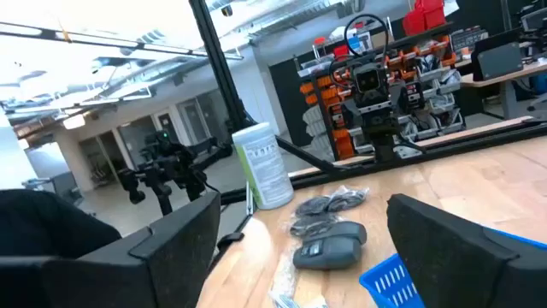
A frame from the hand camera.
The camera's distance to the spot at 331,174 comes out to 0.77 m.
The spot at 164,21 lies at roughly 4.18 m from the camera.
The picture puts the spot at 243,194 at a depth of 0.88 m.
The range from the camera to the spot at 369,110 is 0.56 m.
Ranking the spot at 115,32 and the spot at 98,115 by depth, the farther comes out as the spot at 98,115.
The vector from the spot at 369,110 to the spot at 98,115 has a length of 5.53 m.
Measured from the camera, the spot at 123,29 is 4.07 m away.
